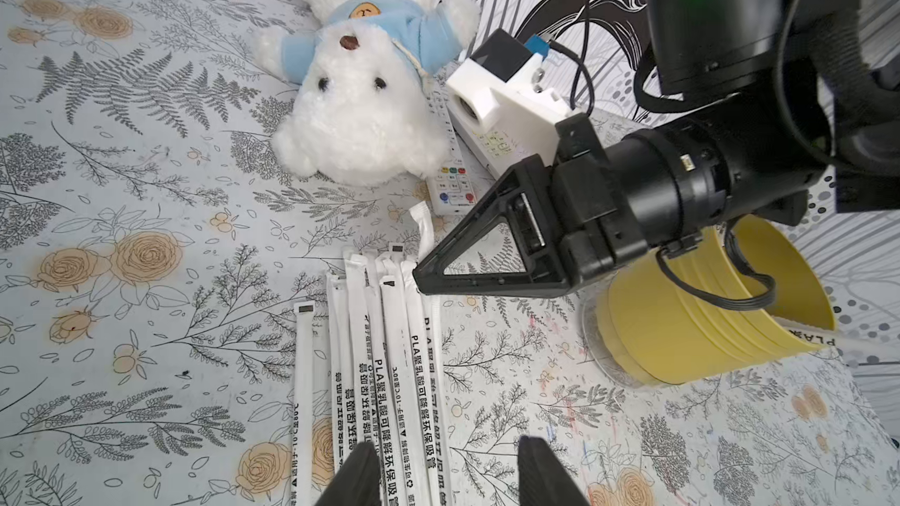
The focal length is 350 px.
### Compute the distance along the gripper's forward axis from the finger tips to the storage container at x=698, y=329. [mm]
About 153 millimetres along the axis.

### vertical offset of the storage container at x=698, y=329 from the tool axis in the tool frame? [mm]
You'd move 81 millimetres down.

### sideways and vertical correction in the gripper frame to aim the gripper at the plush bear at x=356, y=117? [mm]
Shift 70 millimetres left and 52 millimetres up.

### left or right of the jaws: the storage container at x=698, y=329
Right!

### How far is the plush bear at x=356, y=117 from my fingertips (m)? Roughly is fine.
Estimated at 0.25 metres.

